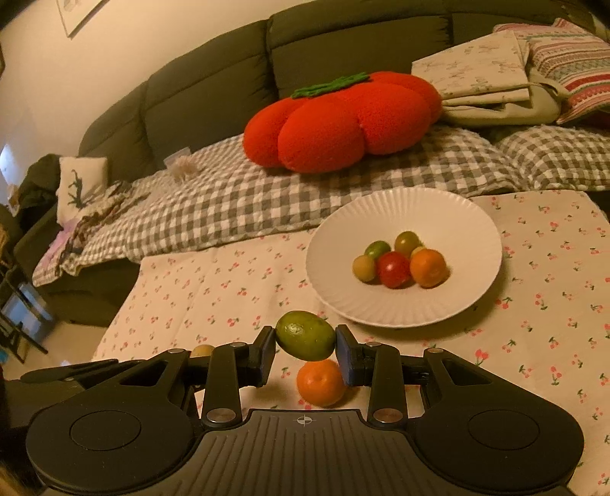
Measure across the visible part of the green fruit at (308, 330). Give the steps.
Actual size ≈ 2.2 cm
Edge pixels: (295, 357), (316, 315)
Apparent size = √((316 − 295)² + (357 − 315)²) = 47 px
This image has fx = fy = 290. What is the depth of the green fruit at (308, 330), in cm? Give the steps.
Distance = focal length × actual size / apparent size = 290 × 2.2 / 47 = 13.6 cm
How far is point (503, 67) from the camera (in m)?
0.35
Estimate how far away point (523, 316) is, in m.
0.21
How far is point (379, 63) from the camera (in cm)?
64.5
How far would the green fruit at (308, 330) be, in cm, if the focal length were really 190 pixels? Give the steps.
Distance = focal length × actual size / apparent size = 190 × 2.2 / 47 = 8.9 cm
